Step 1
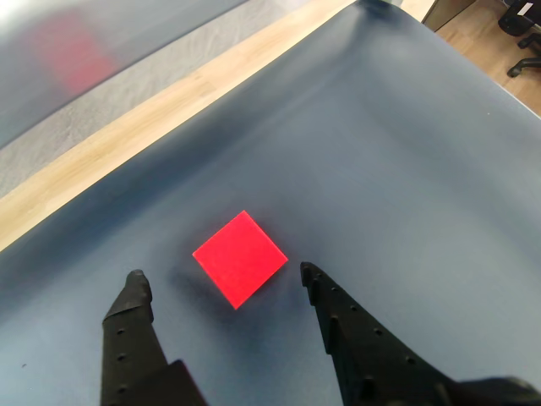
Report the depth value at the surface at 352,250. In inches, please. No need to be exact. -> 5 in.
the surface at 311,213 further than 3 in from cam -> Yes.
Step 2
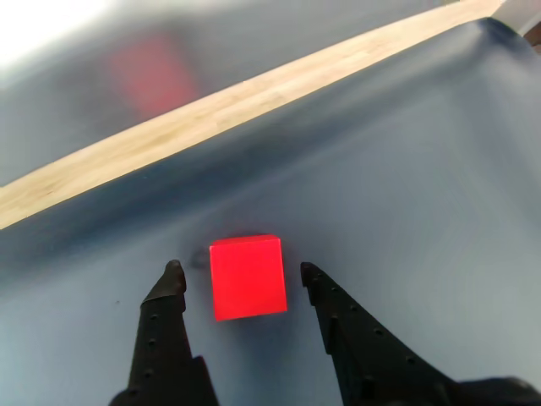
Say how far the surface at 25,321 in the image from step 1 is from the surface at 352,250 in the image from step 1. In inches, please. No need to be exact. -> 8 in.
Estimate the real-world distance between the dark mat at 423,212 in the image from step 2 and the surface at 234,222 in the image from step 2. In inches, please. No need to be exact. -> 5 in.
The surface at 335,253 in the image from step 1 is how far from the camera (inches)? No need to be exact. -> 5 in.
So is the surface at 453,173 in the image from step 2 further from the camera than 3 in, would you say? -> Yes.
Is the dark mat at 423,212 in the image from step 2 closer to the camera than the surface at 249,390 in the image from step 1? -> No.
